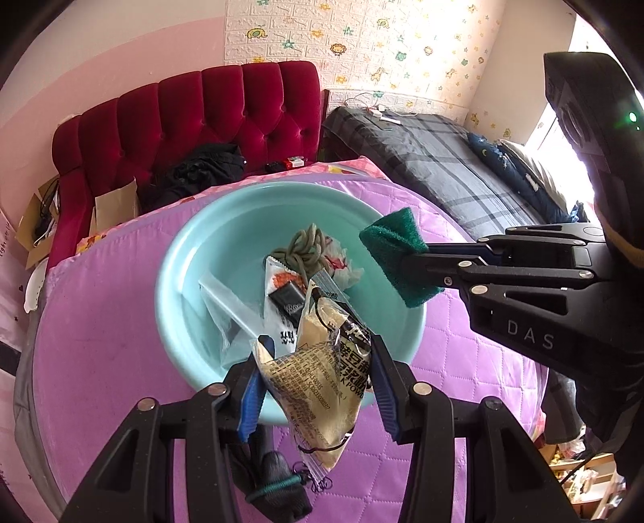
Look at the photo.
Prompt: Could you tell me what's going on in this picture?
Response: Black robot grippers reach over a light teal basin holding plastic packets and a coiled cord, set on a purple quilted surface in a bedroom-like room.

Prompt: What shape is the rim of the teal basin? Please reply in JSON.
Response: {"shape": "round"}

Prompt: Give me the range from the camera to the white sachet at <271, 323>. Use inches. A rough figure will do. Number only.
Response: 9

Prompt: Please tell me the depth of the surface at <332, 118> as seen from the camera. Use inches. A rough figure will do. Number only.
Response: 46

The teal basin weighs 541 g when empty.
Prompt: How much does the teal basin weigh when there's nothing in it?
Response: 541 g

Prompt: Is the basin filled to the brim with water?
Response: No, it isn't full of water; it holds some packets and a cord.

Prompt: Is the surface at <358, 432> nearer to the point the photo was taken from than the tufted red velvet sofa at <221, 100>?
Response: Yep

